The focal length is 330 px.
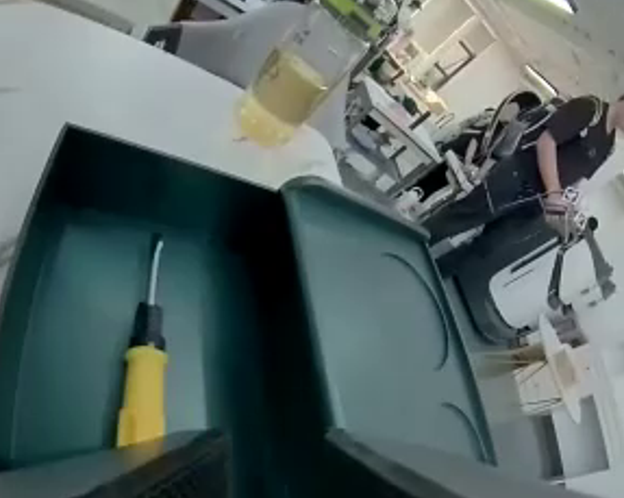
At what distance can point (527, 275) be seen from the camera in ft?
6.961

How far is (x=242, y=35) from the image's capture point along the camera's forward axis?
2.428ft

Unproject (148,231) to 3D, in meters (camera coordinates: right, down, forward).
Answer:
(-0.098, -0.011, 0.183)

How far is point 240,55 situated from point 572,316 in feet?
9.995

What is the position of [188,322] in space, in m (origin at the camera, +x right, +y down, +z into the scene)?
(-0.069, 0.041, 0.172)

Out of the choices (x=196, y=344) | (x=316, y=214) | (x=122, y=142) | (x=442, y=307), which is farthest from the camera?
(x=442, y=307)

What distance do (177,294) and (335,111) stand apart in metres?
0.727

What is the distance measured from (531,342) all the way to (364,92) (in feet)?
7.902

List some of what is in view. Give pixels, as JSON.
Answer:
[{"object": "screwdriver", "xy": [142, 377]}]

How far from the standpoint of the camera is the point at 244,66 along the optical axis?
0.796 metres

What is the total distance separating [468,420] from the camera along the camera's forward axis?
19.3cm

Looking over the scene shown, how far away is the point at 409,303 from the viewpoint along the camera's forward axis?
21.8cm

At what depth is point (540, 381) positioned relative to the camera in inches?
94.39

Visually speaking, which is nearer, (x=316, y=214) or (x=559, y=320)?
(x=316, y=214)

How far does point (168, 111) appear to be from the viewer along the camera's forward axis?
259 mm

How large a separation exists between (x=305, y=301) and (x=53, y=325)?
12.5 cm

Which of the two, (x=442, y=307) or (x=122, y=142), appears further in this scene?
(x=442, y=307)

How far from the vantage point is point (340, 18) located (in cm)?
23.5
